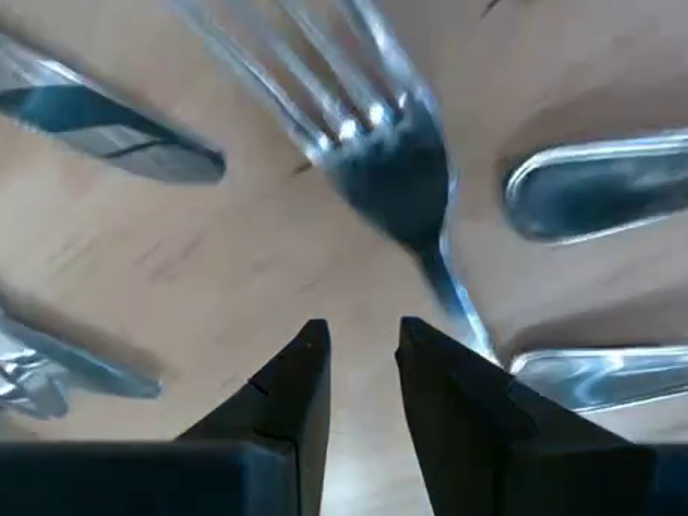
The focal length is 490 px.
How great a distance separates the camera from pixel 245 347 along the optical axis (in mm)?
151

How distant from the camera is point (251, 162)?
0.390 ft

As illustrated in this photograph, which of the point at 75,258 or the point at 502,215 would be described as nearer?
the point at 502,215

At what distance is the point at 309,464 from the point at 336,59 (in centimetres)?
8.0

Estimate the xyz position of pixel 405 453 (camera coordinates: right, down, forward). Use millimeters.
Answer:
(21, 66, 164)

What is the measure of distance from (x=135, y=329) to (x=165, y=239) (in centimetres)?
3.9

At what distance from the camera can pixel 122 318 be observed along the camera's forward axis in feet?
0.504

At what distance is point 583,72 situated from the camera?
9.7 centimetres

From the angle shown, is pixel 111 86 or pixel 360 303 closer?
pixel 111 86

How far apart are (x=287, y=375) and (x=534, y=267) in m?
0.074

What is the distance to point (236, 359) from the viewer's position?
154 mm

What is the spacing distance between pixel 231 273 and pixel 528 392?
8.9 centimetres

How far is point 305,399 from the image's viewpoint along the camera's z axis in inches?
2.64

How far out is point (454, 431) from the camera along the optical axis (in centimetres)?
7.5

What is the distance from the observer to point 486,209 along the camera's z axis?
0.378ft

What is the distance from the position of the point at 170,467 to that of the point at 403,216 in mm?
94

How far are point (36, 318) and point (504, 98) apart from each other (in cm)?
16.0

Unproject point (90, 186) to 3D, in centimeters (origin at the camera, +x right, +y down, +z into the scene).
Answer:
(-7.0, -2.0, 13.0)

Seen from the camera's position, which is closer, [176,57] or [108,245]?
[176,57]

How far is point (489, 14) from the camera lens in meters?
0.095

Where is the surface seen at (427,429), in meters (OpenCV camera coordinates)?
(0.015, 0.030, 0.086)
